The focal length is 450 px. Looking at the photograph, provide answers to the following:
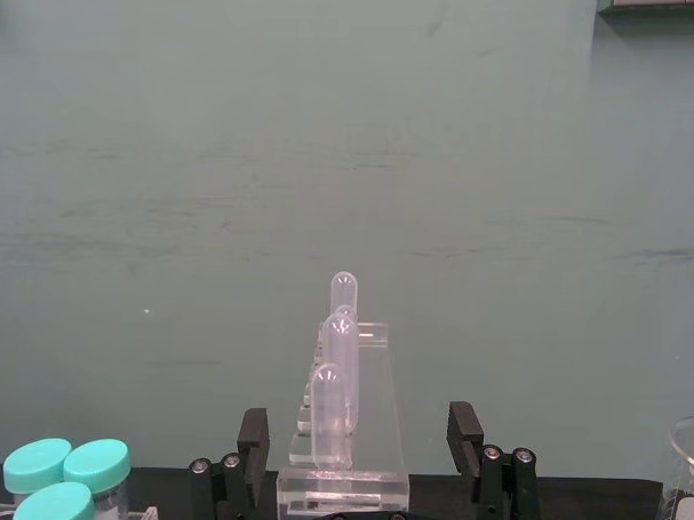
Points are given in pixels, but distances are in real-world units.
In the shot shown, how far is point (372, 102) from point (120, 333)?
1.666 feet

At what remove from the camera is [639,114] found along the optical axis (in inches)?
23.85

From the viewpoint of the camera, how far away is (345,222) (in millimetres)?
629

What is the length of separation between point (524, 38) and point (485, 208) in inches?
8.79

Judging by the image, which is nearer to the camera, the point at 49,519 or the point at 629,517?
the point at 49,519

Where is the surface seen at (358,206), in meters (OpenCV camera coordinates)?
(0.016, -0.074, 0.622)

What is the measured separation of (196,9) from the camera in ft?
1.881

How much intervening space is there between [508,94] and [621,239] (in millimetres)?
262

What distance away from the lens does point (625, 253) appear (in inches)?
25.27

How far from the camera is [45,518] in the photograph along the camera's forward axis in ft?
0.703

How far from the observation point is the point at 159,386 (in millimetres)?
709

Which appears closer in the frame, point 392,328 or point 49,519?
point 49,519

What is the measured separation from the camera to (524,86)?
596 mm

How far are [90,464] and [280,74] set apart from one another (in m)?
0.497

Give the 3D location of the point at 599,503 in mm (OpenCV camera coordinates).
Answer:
(216, 209, 384)

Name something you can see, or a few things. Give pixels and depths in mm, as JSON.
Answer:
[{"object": "rack", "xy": [342, 473], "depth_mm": 153}]

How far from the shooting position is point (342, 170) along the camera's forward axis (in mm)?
610

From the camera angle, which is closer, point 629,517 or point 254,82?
point 629,517
